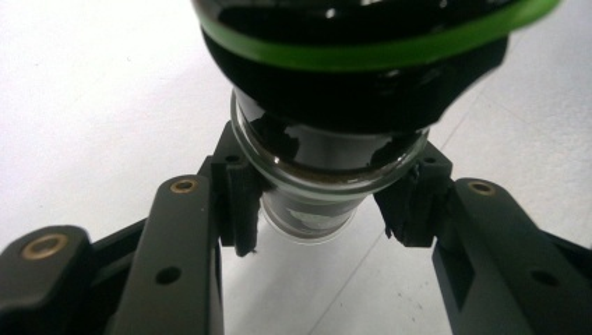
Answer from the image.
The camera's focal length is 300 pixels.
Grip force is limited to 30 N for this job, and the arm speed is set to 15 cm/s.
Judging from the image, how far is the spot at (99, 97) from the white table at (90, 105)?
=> ~0.8 centimetres
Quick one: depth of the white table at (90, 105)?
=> ~18.5 centimetres
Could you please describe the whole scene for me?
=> A dark gripper reaches in from the bottom left and right, with its fingertips on either side of a clear, rounded object. Something glossy and black with a bright green band sits at the top of the view. The background is a pale, whitish surface with a thin line running across it and a few small dark specks.
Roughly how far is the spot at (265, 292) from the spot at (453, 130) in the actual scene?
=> ~15.6 centimetres
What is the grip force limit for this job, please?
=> 30 N
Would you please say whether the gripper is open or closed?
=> The gripper appears to be closed on an object, with its jaws kept apart by it.
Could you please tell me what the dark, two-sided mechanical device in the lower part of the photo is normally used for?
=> Picking up and handling objects
